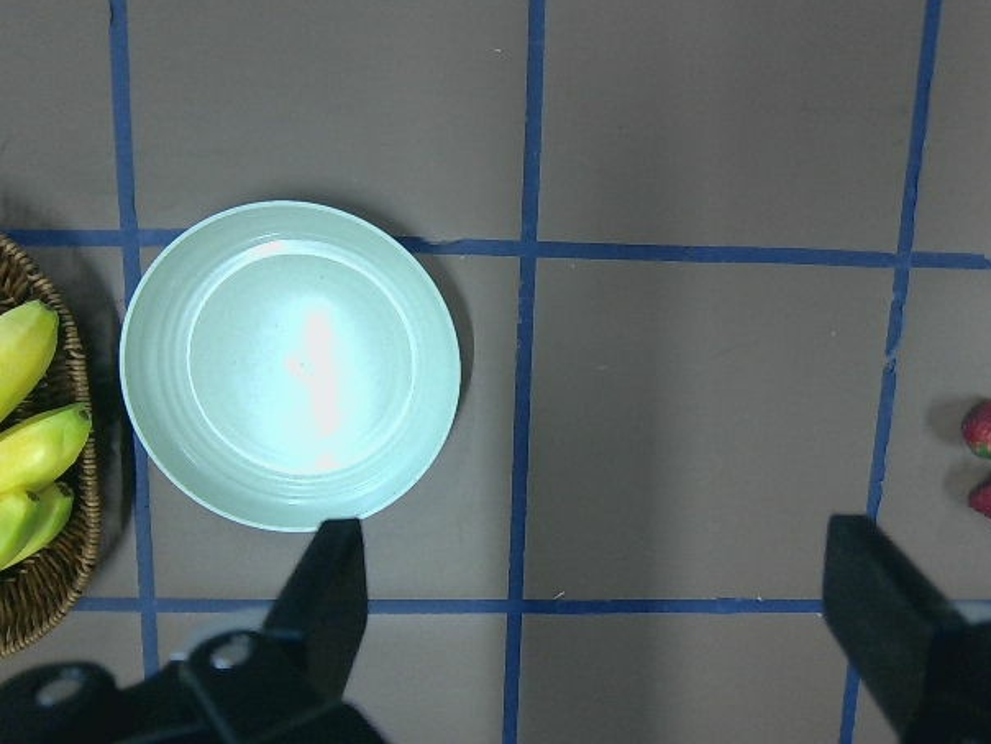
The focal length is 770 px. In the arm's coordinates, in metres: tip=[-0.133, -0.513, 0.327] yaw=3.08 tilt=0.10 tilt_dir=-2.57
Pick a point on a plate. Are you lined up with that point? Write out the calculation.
Plate: pixel (289, 349)
Going straight down, the gripper lands at: (527, 334)
Gap right in the image ≈ -0.144 m
Gap up in the image ≈ -0.004 m
Image right, in the arm's axes = (cos(yaw), sin(yaw)) = (cos(3.08), sin(3.08)) = (-0.998, 0.062)
Image up, in the arm's axes = (-sin(yaw), cos(yaw)) = (-0.062, -0.998)
Move = gap right · image right + gap up · image up = -0.144 · (-0.998, 0.062) + (-0.004) · (-0.062, -0.998) = (0.144, -0.005) m
Goal = tip + move = (-0.133, -0.513) + (0.144, -0.005) = (0.011, -0.518) m
Distance to move = √(0.144² + (-0.005)²) = 0.144 m
Lined up (within 0.02 m)? 0.144 ≥ 0.02, so no
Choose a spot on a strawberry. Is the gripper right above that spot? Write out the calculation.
Strawberry: pixel (990, 431)
Going straight down, the gripper lands at: (527, 334)
Gap right in the image ≈ 0.290 m
Gap up in the image ≈ -0.067 m
Image right, in the arm's axes = (cos(yaw), sin(yaw)) = (cos(3.08), sin(3.08)) = (-0.998, 0.062)
Image up, in the arm's axes = (-sin(yaw), cos(yaw)) = (-0.062, -0.998)
Move = gap right · image right + gap up · image up = 0.290 · (-0.998, 0.062) + (-0.067) · (-0.062, -0.998) = (-0.285, 0.085) m
Goal = tip + move = (-0.133, -0.513) + (-0.285, 0.085) = (-0.418, -0.428) m
Distance to move = √((-0.285)² + 0.085²) = 0.297 m
Lined up (within 0.02 m)? 0.297 ≥ 0.02, so no
